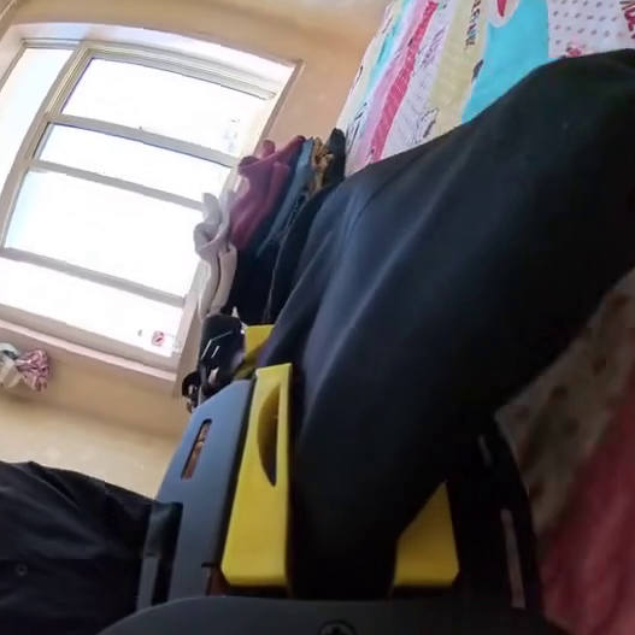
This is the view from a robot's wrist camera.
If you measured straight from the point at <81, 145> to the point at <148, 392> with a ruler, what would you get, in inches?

It's about 62.9 in.

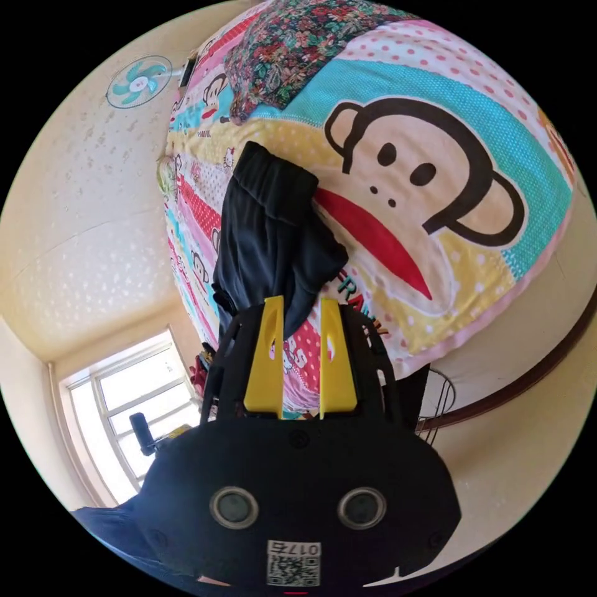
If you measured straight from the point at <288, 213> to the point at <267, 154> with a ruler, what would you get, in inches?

It's about 4.1 in.

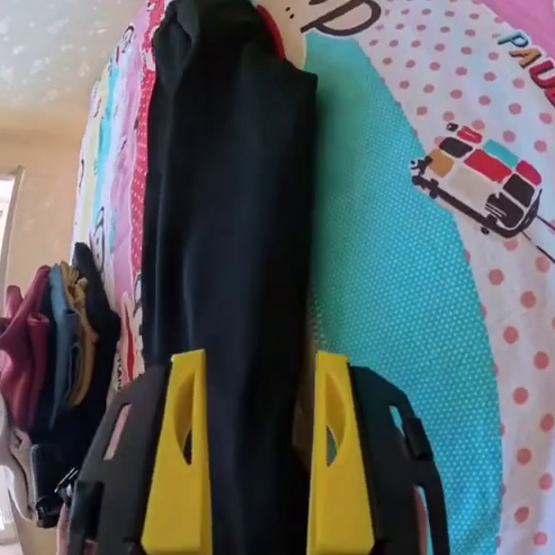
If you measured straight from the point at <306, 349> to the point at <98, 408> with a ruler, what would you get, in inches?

It's about 21.6 in.

